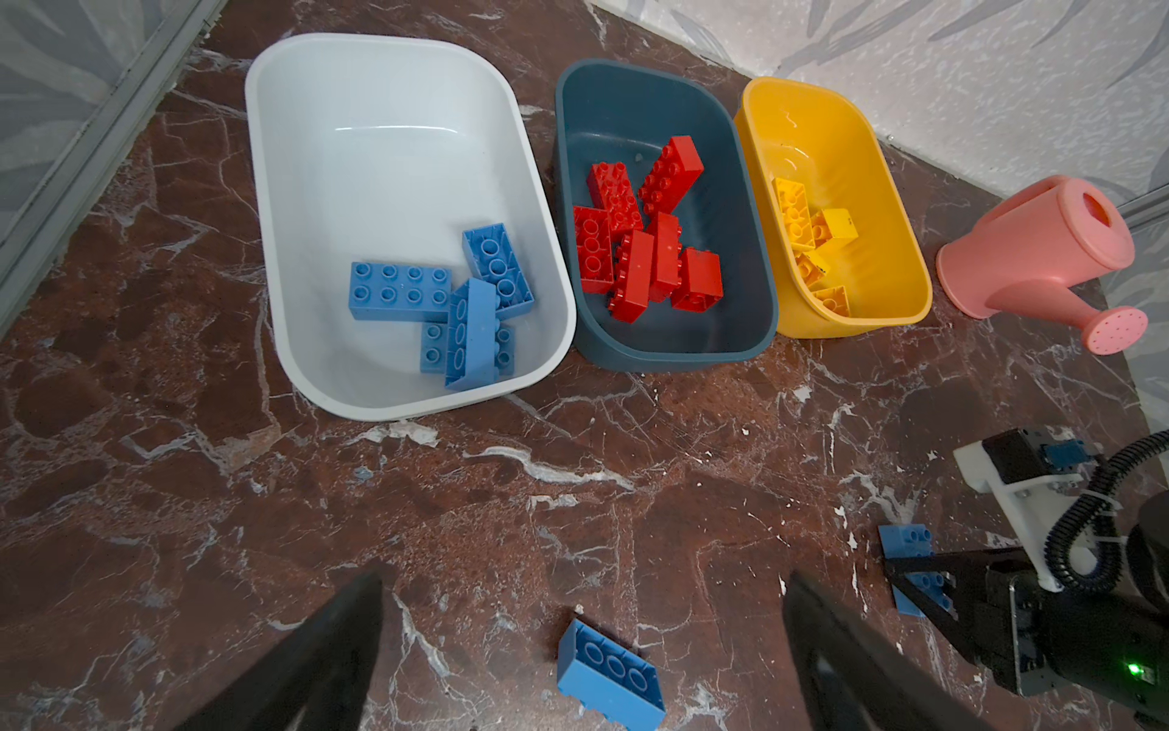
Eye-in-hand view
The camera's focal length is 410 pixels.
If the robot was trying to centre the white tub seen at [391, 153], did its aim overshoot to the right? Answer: yes
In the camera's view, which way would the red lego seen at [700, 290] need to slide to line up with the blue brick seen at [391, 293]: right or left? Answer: left
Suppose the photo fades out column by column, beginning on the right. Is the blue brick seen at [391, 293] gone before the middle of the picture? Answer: no
